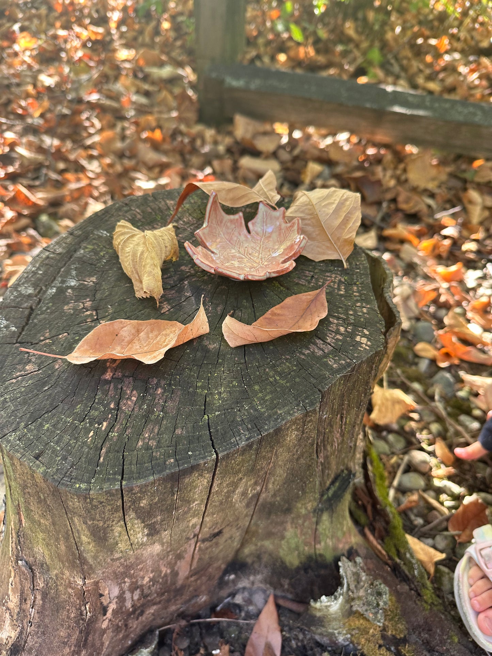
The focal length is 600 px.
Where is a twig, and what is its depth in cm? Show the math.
Pixel: (207, 620)
Endpoints: (157, 629), (254, 620)
Size in pixels = √((254 - 157)² + (629 - 620)²) = 97 px
True size ≈ 8.8 cm
Distance = focal length × true size / size in pixels = 600 × 8.8 / 97 = 54.4 cm
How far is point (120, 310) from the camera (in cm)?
48.8
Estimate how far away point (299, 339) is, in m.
0.472
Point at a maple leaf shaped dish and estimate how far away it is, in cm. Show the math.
Pixel: (246, 245)
Endpoints: (186, 242), (305, 244)
Size in pixels = √((305 - 186)² + (244 - 242)²) = 119 px
True size ≈ 10.5 cm
Distance = focal length × true size / size in pixels = 600 × 10.5 / 119 = 52.9 cm
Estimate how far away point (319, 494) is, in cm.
52.9
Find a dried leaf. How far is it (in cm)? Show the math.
Pixel: (134, 340)
Endpoints: (21, 350), (208, 326)
Size in pixels = √((208 - 21)² + (350 - 326)²) = 189 px
True size ≈ 13.8 cm
Distance = focal length × true size / size in pixels = 600 × 13.8 / 189 = 43.8 cm
